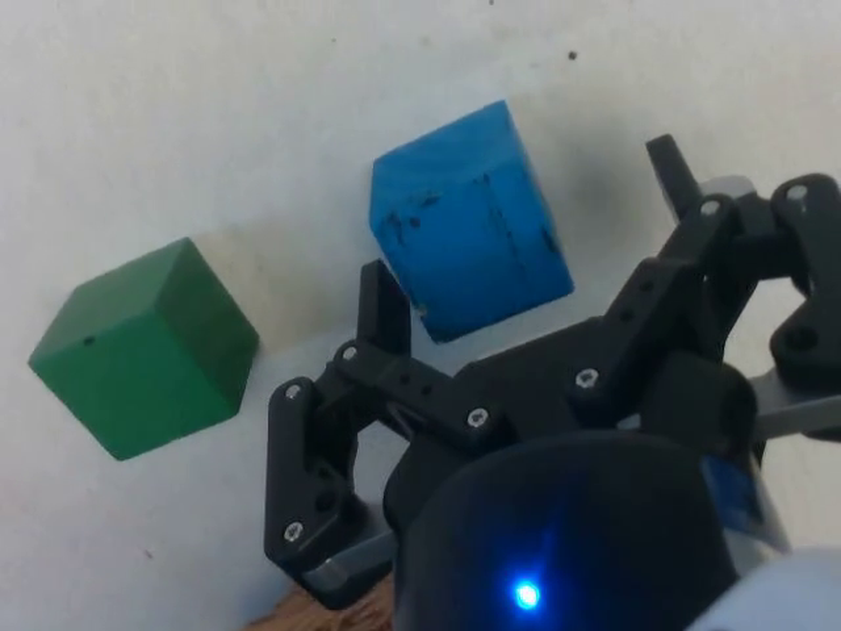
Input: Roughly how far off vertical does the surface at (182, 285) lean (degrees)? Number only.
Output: 1
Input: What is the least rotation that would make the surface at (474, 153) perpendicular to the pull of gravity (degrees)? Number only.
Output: 88
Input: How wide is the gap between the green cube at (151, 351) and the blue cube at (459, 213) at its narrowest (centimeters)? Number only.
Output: 7.2
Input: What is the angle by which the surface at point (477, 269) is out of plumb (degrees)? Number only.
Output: 89
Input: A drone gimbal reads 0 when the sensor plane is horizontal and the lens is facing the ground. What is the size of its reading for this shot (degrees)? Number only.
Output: 32
